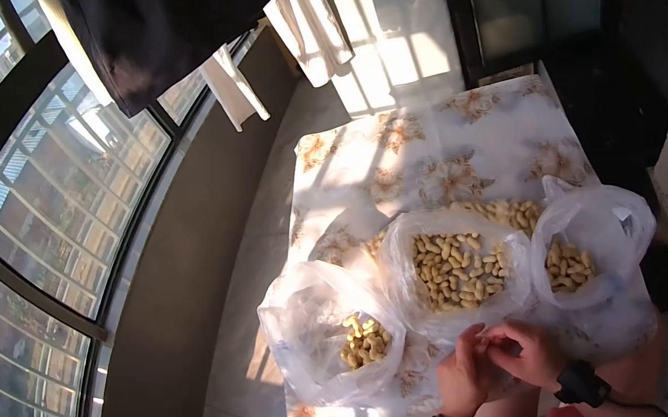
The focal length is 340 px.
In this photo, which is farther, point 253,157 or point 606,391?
point 253,157

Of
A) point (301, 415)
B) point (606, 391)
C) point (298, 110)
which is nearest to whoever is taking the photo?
point (606, 391)

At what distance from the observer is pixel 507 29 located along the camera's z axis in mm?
1077

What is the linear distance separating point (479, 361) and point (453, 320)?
0.069m

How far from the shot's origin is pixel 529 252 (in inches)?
16.10

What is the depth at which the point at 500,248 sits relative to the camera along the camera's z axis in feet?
1.594

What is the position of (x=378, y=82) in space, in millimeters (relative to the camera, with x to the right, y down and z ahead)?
(172, -502, 1289)

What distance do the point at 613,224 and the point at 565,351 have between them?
0.227 metres

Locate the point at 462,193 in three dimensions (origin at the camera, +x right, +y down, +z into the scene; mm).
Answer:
(228, -23, 581)

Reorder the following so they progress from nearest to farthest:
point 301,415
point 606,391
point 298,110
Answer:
point 606,391 → point 301,415 → point 298,110

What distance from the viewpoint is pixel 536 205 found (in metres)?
0.488

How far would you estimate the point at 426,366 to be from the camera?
454 mm

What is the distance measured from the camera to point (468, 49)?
117.5 cm

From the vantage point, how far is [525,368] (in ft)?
1.141

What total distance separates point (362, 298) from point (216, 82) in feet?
2.666

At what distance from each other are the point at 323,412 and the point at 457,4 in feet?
4.124

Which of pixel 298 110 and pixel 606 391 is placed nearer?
pixel 606 391

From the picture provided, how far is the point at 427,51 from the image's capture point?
3.718ft

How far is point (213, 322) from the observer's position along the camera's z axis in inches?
51.03

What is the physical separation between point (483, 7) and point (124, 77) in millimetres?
1240

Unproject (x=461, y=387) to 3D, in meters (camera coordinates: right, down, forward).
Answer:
(0.146, 0.232, 0.367)

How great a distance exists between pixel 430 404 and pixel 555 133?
53.8 centimetres
